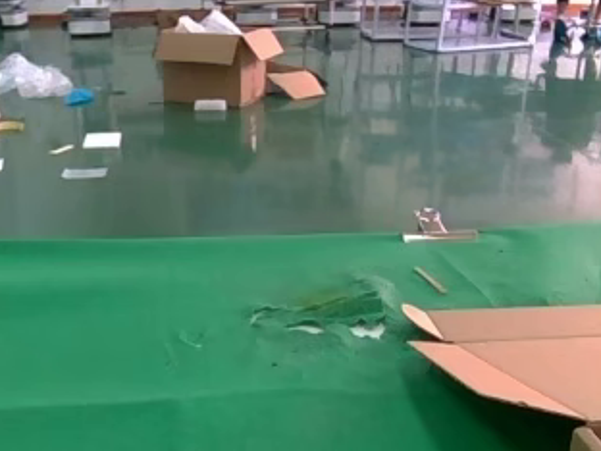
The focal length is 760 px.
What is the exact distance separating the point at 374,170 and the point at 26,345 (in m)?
2.749

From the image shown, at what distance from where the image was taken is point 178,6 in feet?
18.651

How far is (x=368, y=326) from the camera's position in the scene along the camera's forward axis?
0.635 metres

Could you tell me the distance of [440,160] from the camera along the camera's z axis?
3420 millimetres

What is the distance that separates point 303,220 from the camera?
8.982 ft

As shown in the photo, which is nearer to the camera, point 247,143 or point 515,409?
point 515,409

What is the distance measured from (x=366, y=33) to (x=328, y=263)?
5009 mm

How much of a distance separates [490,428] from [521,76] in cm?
453.6

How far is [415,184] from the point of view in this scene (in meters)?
3.144

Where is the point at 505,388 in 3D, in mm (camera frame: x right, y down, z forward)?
(129, 104, 494)

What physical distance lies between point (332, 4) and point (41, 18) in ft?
7.134

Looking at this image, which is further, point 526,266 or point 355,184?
point 355,184

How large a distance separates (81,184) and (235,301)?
2475 mm

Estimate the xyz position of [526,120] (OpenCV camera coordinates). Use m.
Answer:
(1.095, -0.505, 3.965)

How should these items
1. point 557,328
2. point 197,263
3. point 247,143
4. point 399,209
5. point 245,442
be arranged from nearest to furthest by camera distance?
point 245,442
point 557,328
point 197,263
point 399,209
point 247,143

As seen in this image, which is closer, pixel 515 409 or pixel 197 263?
pixel 515 409

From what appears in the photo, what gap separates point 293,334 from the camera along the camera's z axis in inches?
24.20

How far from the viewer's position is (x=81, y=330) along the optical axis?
0.605 m

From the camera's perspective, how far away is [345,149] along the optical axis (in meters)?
3.493

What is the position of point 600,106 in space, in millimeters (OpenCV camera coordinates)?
(1530, -600, 4227)

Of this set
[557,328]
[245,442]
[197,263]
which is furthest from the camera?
[197,263]

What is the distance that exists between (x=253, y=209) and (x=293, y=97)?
1.436m

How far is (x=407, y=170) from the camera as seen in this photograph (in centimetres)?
329.0
